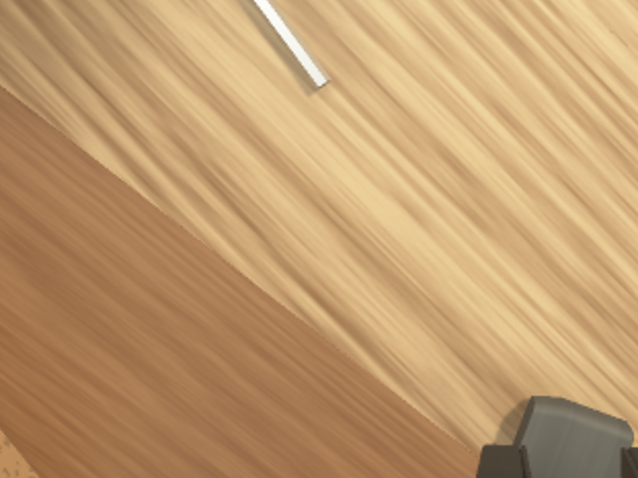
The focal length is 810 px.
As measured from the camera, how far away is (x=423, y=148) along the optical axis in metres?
0.171

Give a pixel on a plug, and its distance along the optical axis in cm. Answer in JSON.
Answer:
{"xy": [575, 450], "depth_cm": 16.5}

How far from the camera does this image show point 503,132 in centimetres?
16.8

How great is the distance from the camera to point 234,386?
18.3 cm

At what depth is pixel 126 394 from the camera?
18.6 cm

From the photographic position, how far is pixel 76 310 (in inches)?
7.31

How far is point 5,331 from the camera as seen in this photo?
0.188 meters
